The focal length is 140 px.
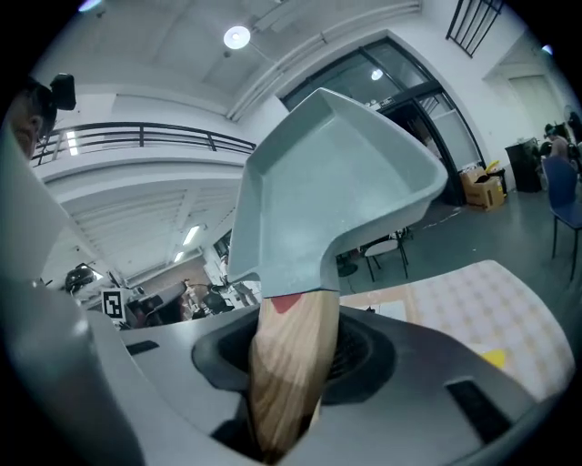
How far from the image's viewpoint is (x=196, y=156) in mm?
1581

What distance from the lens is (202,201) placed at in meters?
2.766

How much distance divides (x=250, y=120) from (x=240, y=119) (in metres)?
0.431

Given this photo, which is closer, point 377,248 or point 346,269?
point 377,248

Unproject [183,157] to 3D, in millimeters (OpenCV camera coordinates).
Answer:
(-1505, -1072, 1406)

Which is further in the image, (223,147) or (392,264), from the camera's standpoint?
(223,147)

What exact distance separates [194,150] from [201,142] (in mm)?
778

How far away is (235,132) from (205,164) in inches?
90.75

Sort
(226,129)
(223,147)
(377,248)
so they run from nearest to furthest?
(377,248), (223,147), (226,129)

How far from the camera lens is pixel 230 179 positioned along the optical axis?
2.134 m

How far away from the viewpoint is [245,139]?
3383 millimetres

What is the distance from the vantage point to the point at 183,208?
233.3 cm

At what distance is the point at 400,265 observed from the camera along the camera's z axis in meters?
1.810

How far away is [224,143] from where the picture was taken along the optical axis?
99.24 inches

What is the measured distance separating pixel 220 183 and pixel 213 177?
21.8 cm

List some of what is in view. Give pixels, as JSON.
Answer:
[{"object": "pan", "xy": [336, 191]}]

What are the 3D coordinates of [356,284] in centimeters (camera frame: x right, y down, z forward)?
(97.2, 76.2, 202.1)

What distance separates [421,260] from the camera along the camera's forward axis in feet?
5.228
